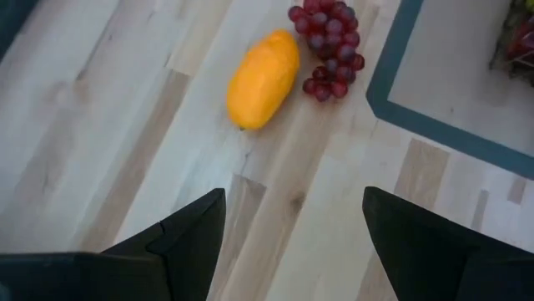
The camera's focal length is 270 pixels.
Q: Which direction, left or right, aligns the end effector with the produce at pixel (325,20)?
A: I'm going with right.
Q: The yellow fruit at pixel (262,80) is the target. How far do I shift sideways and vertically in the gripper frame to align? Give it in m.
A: Go 0.018 m to the left and 0.031 m up.
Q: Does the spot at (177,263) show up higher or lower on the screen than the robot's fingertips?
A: In the frame, the spot at (177,263) appears lower than the robot's fingertips.
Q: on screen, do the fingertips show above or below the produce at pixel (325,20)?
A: In the picture, the fingertips are below the produce at pixel (325,20).
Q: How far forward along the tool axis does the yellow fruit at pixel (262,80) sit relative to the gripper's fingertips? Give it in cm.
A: 18.6 cm ahead.
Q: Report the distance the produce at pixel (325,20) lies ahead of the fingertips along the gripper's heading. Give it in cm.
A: Estimated 22.5 cm.
